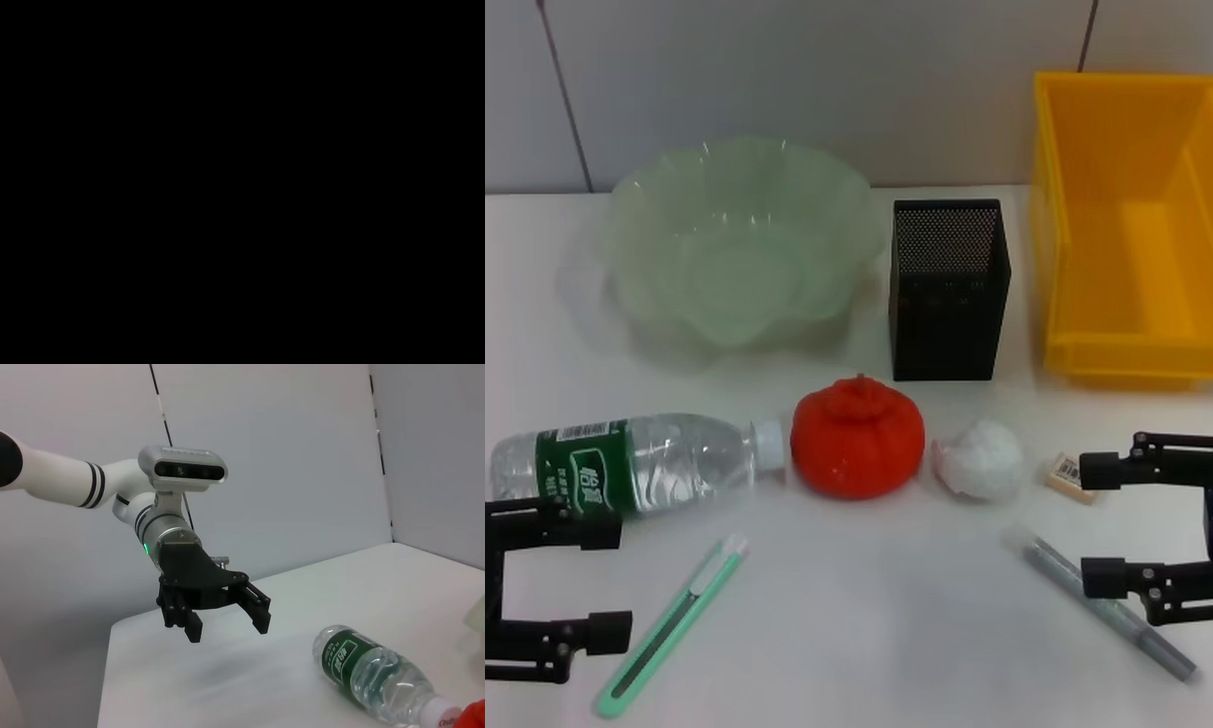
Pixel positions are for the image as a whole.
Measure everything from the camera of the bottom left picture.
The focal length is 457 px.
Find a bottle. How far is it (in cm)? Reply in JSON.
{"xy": [371, 675], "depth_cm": 43.4}
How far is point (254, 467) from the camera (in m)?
0.898
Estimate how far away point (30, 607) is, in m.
0.869
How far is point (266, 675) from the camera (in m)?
0.571
